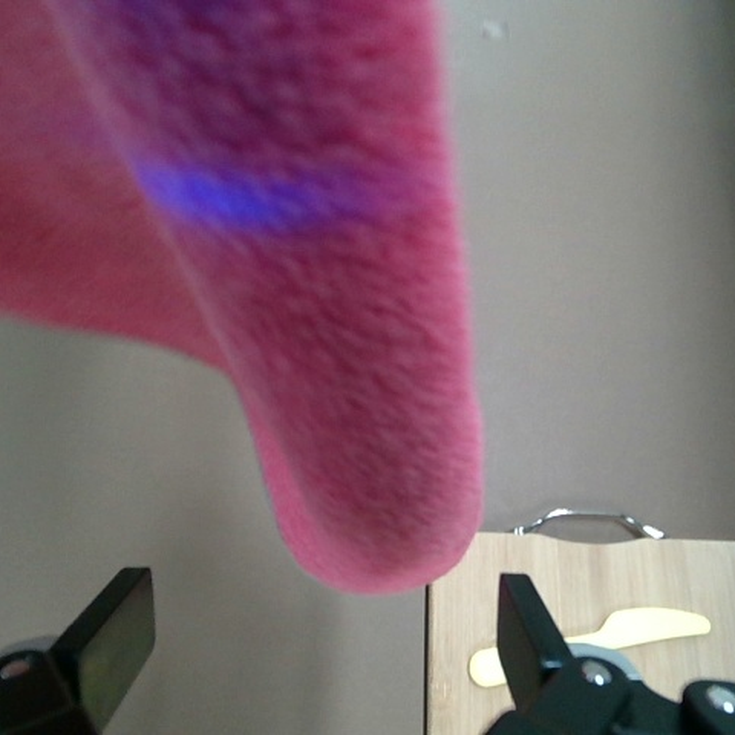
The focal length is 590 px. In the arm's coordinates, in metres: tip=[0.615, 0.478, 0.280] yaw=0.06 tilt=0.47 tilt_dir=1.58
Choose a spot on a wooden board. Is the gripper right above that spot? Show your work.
Wooden board: at (708, 578)
Spot straight below the gripper: (330, 585)
Offset right in the picture ≈ 0.266 m
Offset up in the picture ≈ 0.002 m
Picture right, in the arm's axes = (cos(yaw), sin(yaw)) = (cos(0.06), sin(0.06)) = (0.998, 0.060)
Picture up, in the arm's axes = (-sin(yaw), cos(yaw)) = (-0.060, 0.998)
Move = offset right × picture right + offset up × picture up = 0.266 × (0.998, 0.060) + 0.002 × (-0.060, 0.998) = (0.265, 0.018) m
New position = tip + move = (0.615, 0.478) + (0.265, 0.018) = (0.880, 0.496) m
Distance to move = √(0.265² + 0.018²) = 0.266 m
Lined up (within 0.02 m)? 0.266 ≥ 0.02, so no
